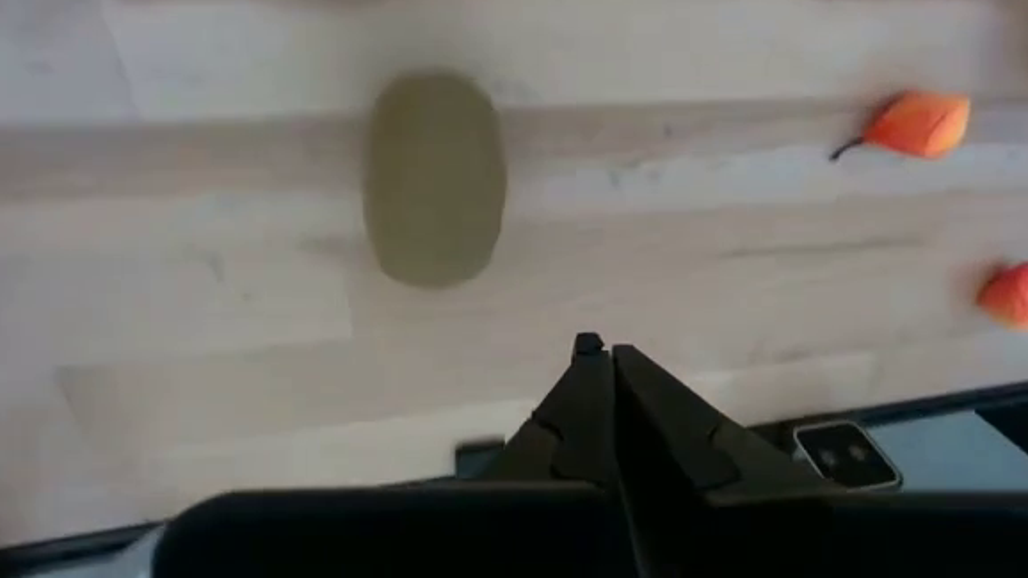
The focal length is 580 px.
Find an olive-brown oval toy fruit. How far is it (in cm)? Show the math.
Position in the image: (434, 153)
Endpoints: (435, 73), (435, 287)
Size in pixels = 287 - 73 = 214 px
Physical size ≈ 8.6 cm
Depth = focal length × physical size / size in pixels = 580 × 8.6 / 214 = 23.3 cm
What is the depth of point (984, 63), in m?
0.250
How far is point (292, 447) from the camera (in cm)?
26.7
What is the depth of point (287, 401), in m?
0.254
